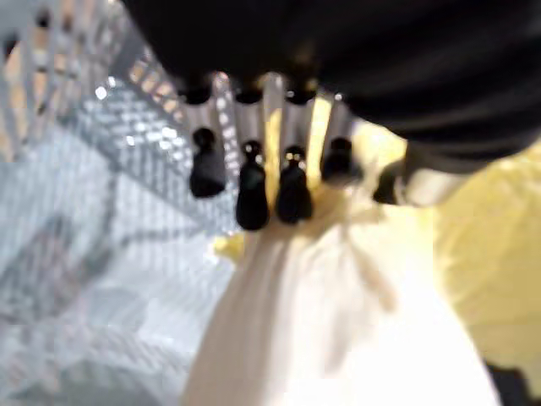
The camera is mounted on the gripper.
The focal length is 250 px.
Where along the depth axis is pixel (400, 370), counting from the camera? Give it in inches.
2.9 inches

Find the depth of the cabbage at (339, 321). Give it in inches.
2.7 inches

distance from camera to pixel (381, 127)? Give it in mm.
61 millimeters

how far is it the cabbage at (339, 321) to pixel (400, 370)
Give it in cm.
2.5 centimeters

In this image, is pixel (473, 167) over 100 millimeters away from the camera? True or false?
False

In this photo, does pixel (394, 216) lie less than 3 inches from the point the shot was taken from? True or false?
False

